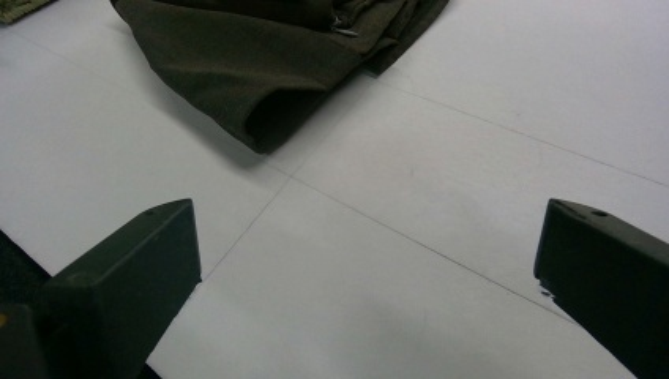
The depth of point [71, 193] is 196 mm.
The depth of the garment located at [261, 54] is 205 mm.
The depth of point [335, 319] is 150 mm.
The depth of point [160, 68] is 207 mm.
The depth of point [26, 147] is 217 mm.
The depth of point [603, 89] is 214 mm.
